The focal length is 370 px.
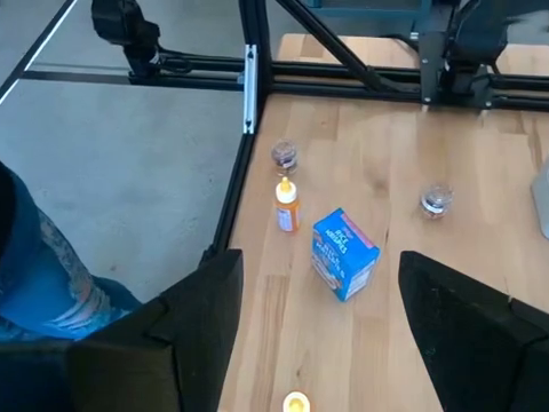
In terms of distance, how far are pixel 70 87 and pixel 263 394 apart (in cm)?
213.9

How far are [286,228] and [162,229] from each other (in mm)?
1104

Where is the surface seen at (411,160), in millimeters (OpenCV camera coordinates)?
(234, -77, 623)

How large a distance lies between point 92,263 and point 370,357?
1.34m

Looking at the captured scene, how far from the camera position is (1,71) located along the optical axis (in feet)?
7.17

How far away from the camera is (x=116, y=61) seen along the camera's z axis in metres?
2.15

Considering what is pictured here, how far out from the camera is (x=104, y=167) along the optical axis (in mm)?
1754

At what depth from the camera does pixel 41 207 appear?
1665 mm

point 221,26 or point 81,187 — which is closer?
point 81,187

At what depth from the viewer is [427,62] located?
699 millimetres

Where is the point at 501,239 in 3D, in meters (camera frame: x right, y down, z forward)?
(0.338, 0.050, 0.536)

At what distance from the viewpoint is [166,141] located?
1.80 metres

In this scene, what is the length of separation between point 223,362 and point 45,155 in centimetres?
206.8

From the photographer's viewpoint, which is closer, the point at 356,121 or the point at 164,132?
the point at 356,121

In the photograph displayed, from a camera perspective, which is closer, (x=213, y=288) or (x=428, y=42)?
(x=213, y=288)

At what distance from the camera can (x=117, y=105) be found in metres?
1.96

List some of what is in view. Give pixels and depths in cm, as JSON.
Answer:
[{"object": "small orange bottle", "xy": [286, 206], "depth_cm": 51.3}]

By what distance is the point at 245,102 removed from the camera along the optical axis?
0.68 m
